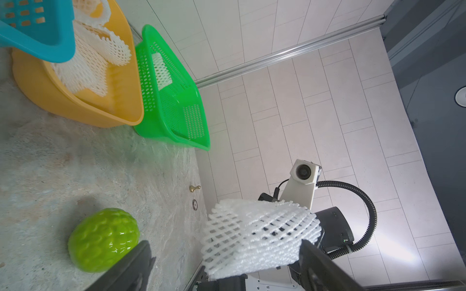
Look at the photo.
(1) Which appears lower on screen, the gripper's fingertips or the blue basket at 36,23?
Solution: the gripper's fingertips
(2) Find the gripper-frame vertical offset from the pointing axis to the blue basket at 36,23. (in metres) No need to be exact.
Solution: up by 0.12 m
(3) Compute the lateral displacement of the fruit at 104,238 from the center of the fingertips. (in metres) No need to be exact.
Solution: left by 0.15 m
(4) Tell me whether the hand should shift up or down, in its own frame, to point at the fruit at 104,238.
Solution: down
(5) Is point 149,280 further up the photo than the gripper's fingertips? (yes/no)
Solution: no
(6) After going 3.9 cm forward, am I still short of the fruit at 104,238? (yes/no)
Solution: yes
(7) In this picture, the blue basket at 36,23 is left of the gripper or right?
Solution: left
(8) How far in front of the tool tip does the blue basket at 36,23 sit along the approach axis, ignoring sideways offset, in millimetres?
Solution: 127 mm
